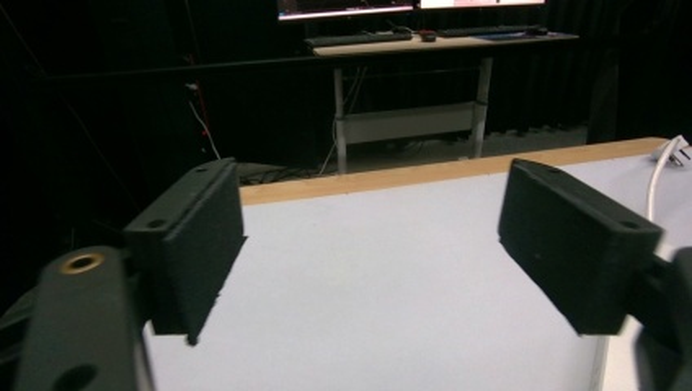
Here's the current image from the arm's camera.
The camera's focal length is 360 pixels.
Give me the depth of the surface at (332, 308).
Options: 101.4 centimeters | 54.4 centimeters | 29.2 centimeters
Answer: 29.2 centimeters
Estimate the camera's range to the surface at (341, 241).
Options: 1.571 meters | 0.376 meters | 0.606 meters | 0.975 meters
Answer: 0.376 meters
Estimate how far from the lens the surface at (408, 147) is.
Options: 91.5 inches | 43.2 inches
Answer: 91.5 inches
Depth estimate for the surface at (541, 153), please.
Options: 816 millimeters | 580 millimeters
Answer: 580 millimeters
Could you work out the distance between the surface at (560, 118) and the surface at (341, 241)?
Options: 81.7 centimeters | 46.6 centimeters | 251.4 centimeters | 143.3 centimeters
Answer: 251.4 centimeters
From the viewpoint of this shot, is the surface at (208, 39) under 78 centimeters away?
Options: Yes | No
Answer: No
